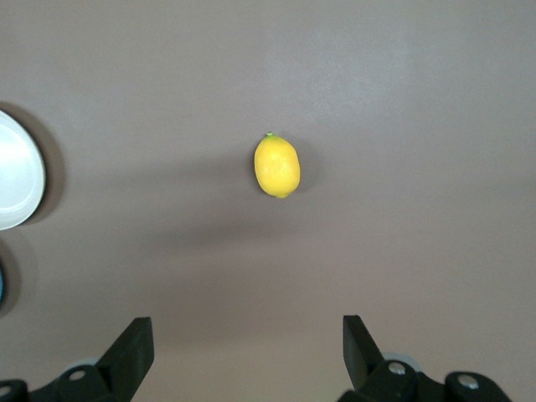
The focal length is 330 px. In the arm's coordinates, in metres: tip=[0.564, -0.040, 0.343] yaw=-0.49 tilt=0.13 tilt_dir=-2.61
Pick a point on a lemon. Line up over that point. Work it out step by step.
Lemon: pixel (276, 157)
Where the gripper would land: (275, 196)
Gap right in the image ≈ 0.003 m
Gap up in the image ≈ 0.055 m
Image right, in the arm's axes = (cos(yaw), sin(yaw)) = (cos(-0.49), sin(-0.49)) = (0.882, -0.471)
Image up, in the arm's axes = (-sin(yaw), cos(yaw)) = (0.471, 0.882)
Move = gap right × image right + gap up × image up = 0.003 × (0.882, -0.471) + 0.055 × (0.471, 0.882) = (0.029, 0.047) m
New position = tip + move = (0.564, -0.040) + (0.029, 0.047) = (0.593, 0.007) m
Distance to move = √(0.029² + 0.047²) = 0.055 m
Lined up before the move (within 0.02 m)? 0.055 ≥ 0.02, so no
